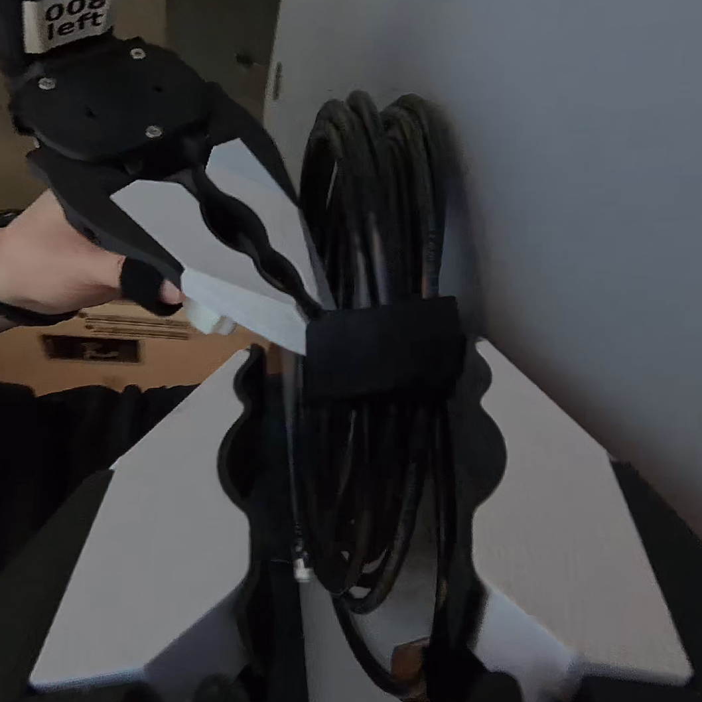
How far does the camera sit from the spot at pixel <329, 287>? No need to be exact.

0.22 meters

I'd like to know the distance between the spot at pixel <15, 573> and the spot at pixel <103, 532>. No need to be exact.

0.01 meters

If I'm looking through this camera, how far away is the spot at pixel <103, 532>? No need to be exact.

0.08 meters

Which object, the spot at pixel <111, 644> or the spot at pixel <366, 505>, has more distance to the camera?

the spot at pixel <366, 505>

Is the spot at pixel <492, 127> located more distant from the camera compared to the spot at pixel <15, 573>?

yes

What is the distance between the camera and the spot at pixel <678, 316>? No need to be exact.

0.10 meters

